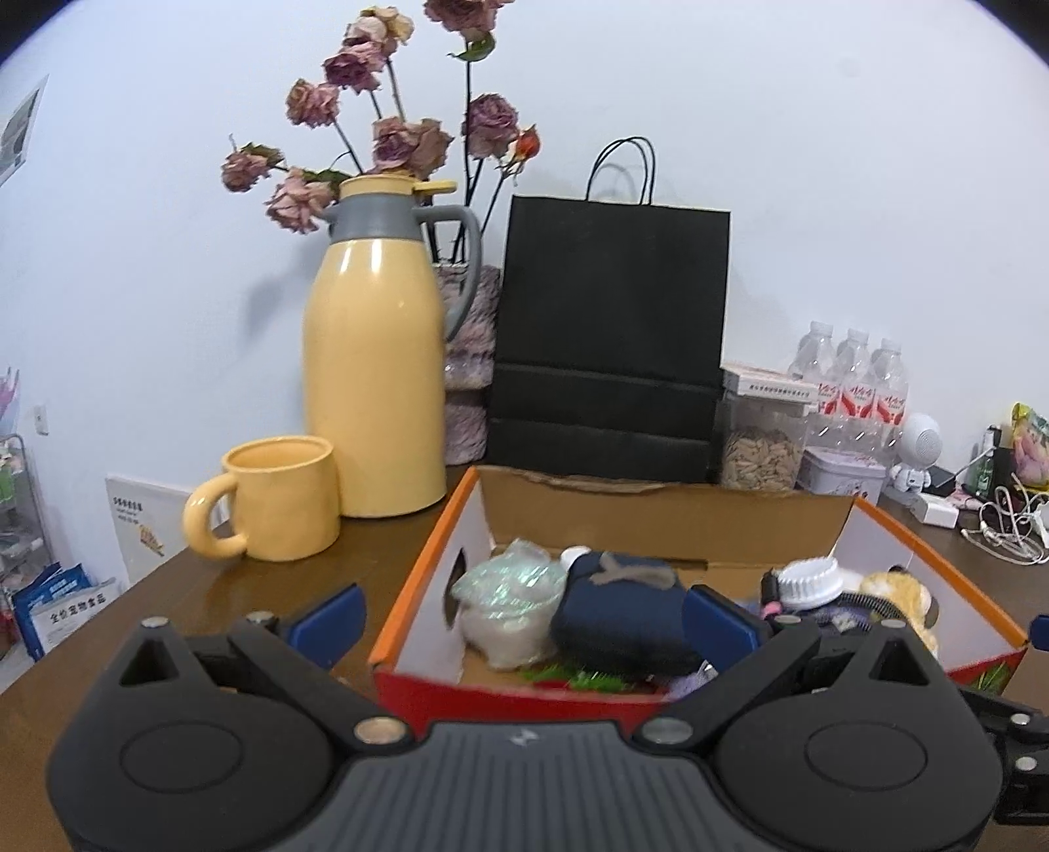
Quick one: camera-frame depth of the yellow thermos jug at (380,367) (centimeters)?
roughly 39.2 centimeters

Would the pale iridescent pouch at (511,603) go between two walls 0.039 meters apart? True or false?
false

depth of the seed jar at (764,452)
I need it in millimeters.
roughly 510 millimeters

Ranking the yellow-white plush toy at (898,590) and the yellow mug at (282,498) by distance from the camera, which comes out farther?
the yellow mug

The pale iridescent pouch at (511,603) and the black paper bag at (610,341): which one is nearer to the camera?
the pale iridescent pouch

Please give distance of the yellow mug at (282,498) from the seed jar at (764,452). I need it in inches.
roughly 19.2 inches

